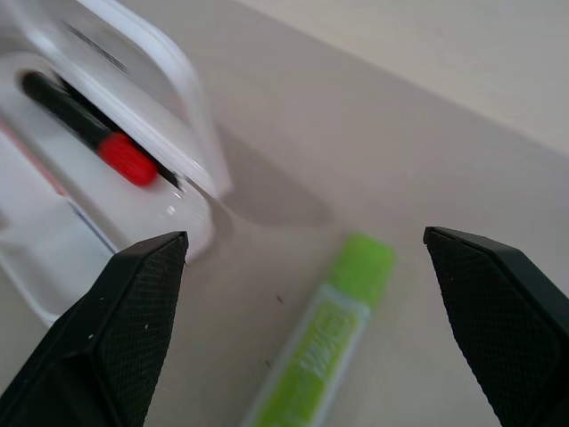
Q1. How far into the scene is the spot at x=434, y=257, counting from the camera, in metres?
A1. 0.099

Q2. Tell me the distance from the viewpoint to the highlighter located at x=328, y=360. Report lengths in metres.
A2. 0.153

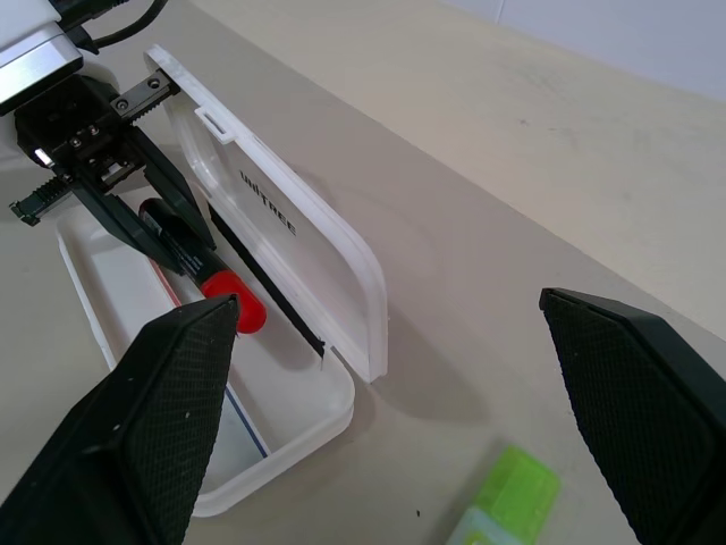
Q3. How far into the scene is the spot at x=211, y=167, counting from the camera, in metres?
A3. 0.281

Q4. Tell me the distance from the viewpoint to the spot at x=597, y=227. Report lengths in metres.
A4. 0.319

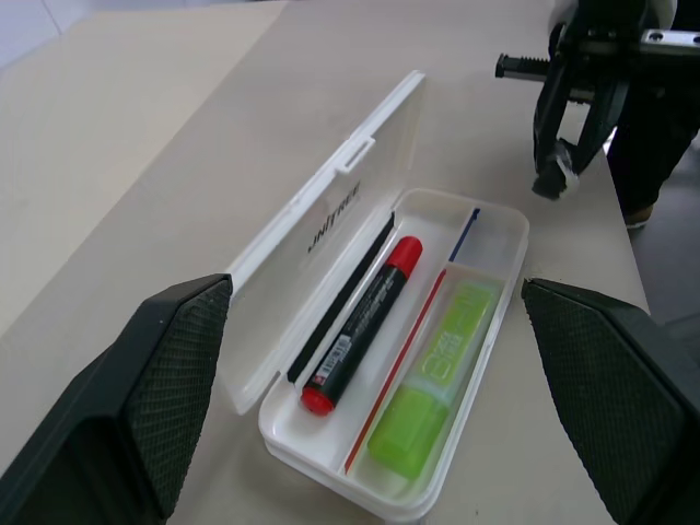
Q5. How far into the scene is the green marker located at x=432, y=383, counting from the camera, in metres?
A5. 0.208

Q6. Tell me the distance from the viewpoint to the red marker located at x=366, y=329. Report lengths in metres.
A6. 0.229

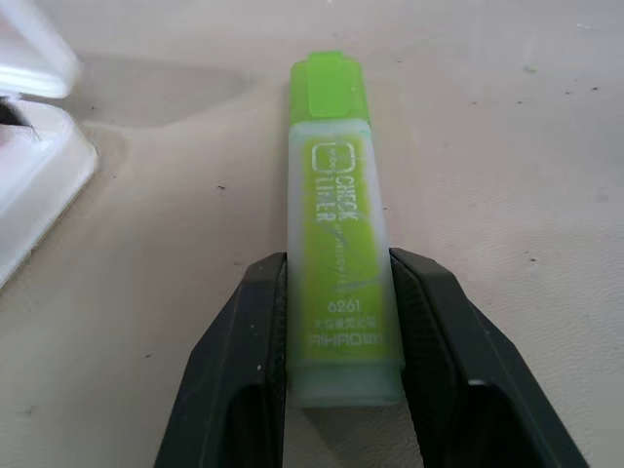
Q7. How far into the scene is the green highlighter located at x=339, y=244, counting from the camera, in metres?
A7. 0.087

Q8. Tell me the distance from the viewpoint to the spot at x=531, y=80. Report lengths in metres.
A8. 0.146

